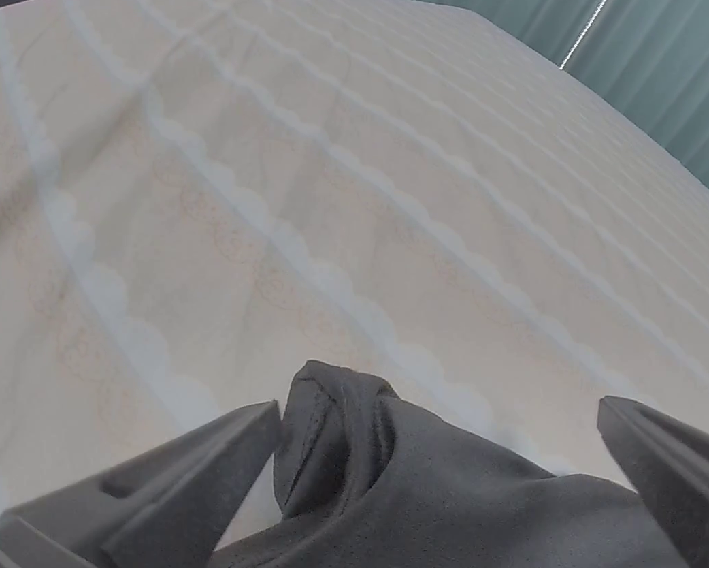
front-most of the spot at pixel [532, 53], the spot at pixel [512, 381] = the spot at pixel [512, 381]
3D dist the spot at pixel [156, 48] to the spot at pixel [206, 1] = 15.0 centimeters
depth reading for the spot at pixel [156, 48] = 24.1 centimeters
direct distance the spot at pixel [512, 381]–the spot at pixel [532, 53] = 94.6 centimeters
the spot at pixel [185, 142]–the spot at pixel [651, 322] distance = 35.2 centimeters
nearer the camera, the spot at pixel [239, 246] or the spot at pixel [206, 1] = the spot at pixel [239, 246]
